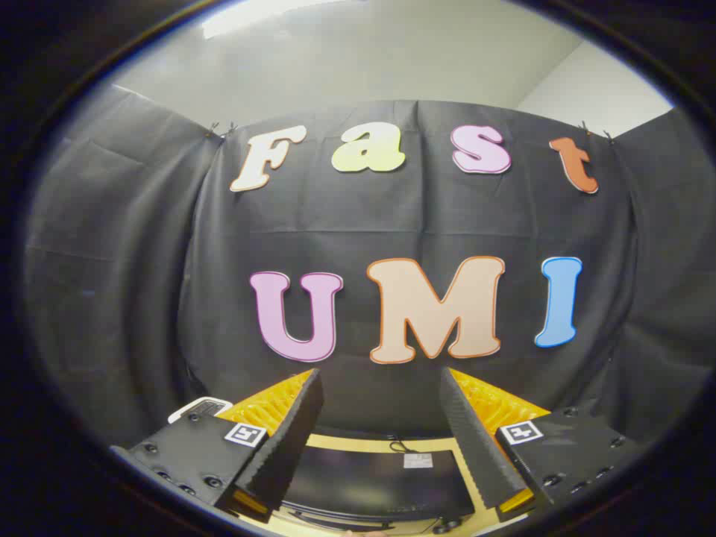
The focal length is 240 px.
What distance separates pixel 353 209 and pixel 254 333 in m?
0.506

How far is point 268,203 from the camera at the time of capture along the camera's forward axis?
70.8cm

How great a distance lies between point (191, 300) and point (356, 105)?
1.002m

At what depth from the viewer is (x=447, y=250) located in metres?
0.595

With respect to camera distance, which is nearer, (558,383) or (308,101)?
(558,383)

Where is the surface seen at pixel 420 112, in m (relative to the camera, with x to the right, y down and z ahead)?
(0.189, -0.612, 0.651)

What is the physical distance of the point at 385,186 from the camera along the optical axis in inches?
25.30

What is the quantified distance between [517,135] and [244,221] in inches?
38.26

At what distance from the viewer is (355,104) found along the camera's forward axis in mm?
702

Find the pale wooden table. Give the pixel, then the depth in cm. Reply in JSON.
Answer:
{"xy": [426, 444], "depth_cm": 50.8}

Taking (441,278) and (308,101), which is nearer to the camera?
(441,278)

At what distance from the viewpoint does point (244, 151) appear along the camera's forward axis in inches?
30.31

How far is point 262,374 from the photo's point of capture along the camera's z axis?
26.08 inches

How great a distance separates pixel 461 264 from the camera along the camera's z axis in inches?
22.95

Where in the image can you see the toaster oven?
(381,484)

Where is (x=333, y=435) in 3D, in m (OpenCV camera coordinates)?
(-0.098, 0.604, 0.603)

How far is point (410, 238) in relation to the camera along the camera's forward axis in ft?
2.018

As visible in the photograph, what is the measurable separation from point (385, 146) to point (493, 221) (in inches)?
16.03
